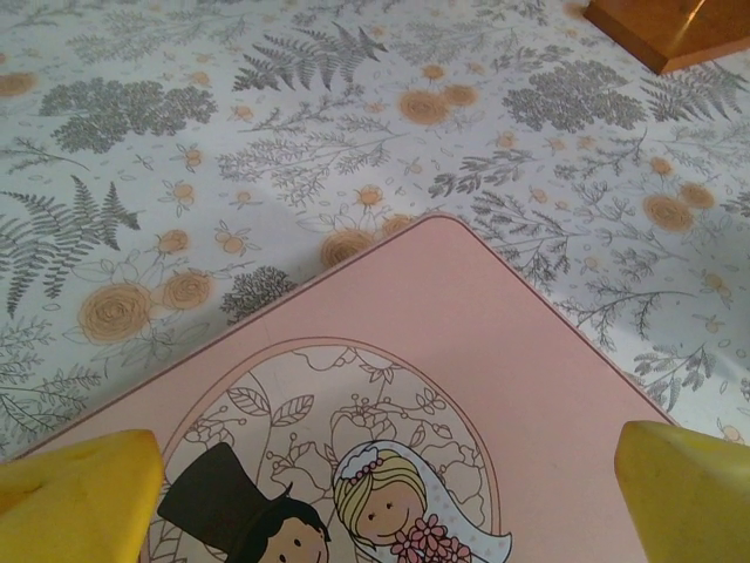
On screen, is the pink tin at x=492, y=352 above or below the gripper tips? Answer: In the photo, the pink tin at x=492, y=352 is above the gripper tips.
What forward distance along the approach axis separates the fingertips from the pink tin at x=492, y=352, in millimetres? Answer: The pink tin at x=492, y=352: 86 millimetres.
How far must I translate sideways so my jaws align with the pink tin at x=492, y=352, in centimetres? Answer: Something like 4.4 centimetres to the right.
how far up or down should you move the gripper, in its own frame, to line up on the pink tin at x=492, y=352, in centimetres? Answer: Move the gripper 3.5 centimetres down.
